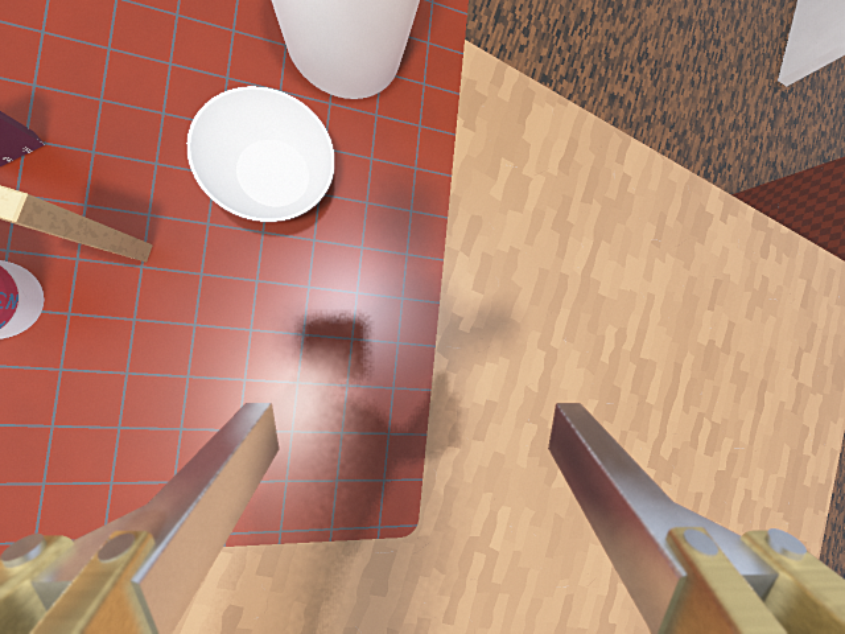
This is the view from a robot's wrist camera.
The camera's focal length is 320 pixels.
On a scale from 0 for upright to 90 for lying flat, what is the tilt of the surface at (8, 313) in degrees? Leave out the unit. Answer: 1
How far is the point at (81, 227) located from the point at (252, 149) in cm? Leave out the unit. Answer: 10.3
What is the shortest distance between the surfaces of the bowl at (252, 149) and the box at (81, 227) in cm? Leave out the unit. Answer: 4.7
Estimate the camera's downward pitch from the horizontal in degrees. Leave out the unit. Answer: 77
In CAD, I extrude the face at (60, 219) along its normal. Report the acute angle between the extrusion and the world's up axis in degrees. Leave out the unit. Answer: 90
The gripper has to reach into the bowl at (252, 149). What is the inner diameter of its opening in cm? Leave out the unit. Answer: 7.7
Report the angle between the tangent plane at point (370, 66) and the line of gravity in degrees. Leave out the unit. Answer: 5
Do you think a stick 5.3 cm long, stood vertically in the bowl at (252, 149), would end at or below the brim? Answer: No.
